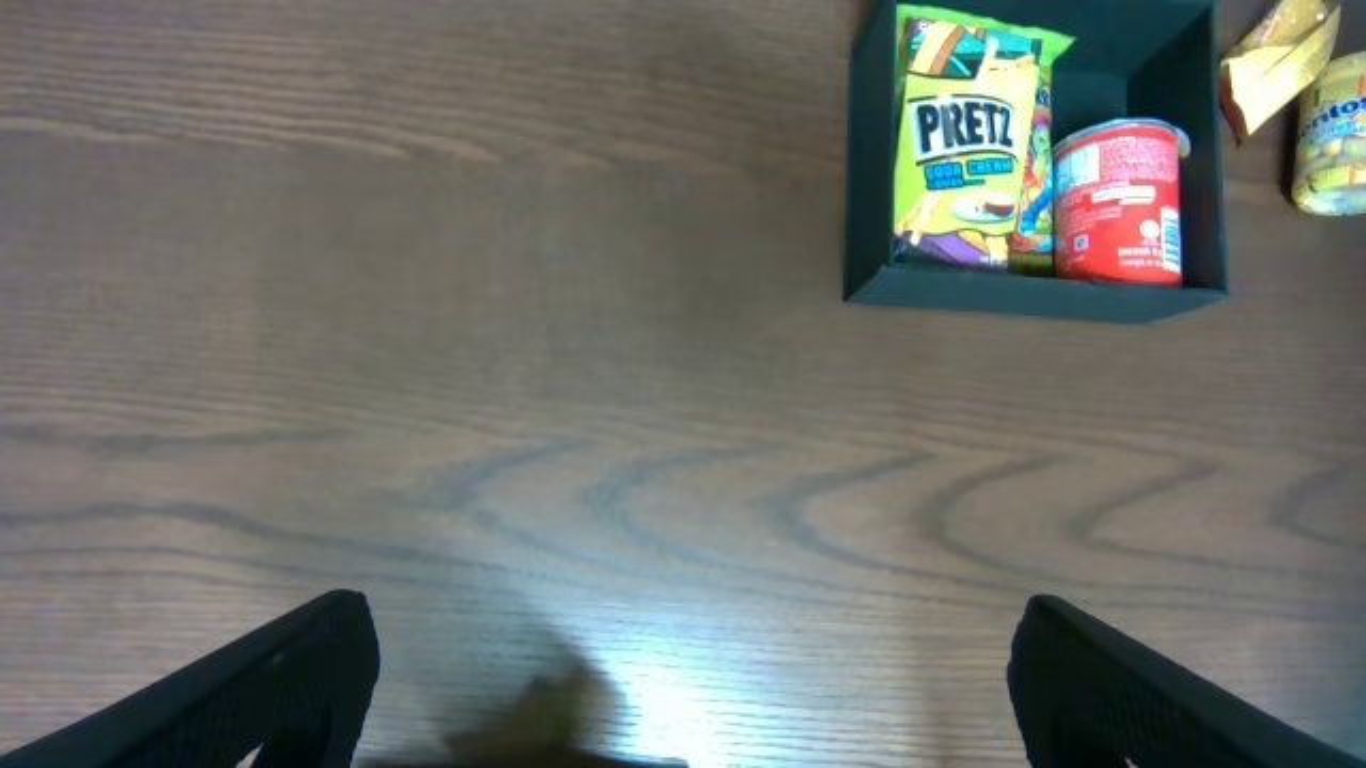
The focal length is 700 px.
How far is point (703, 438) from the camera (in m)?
0.440
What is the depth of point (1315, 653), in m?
0.447
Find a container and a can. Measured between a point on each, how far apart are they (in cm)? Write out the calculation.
Container: at (1330, 152), depth ~ 46.0 cm
Can: at (1117, 161), depth ~ 40.4 cm
Difference across the image ~ 17.9 cm
Depth difference = 46.0 - 40.4 = 5.6 cm
Total distance = sqrt(difference across the image**2 + depth difference**2) = sqrt(17.9**2 + 5.6**2) = 18.8 cm
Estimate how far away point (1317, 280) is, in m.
0.481
